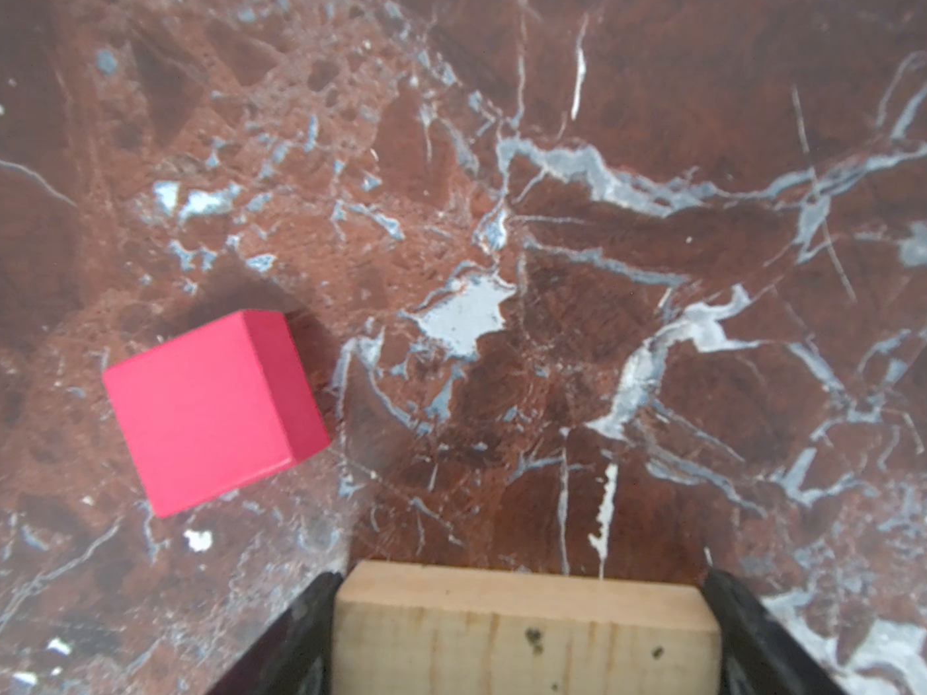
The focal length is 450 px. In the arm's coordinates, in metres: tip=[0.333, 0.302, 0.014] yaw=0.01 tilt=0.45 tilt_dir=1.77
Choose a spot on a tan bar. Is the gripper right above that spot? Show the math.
Tan bar: pixel (524, 647)
Spot straight below the gripper: (512, 594)
Gap right in the picture ≈ 0.003 m
Gap up in the picture ≈ -0.005 m
Picture right, in the arm's axes = (cos(yaw), sin(yaw)) = (cos(0.01), sin(0.01)) = (1.000, 0.010)
Picture up, in the arm's axes = (-sin(yaw), cos(yaw)) = (-0.010, 1.000)
Move = gap right × picture right + gap up × picture up = 0.003 × (1.000, 0.010) + (-0.005) × (-0.010, 1.000) = (0.003, -0.005) m
Goal = tip + move = (0.333, 0.302) + (0.003, -0.005) = (0.336, 0.297) m
Distance to move = √(0.003² + (-0.005)²) = 0.006 m
Lined up (within 0.02 m)? 0.006 < 0.02, so yes
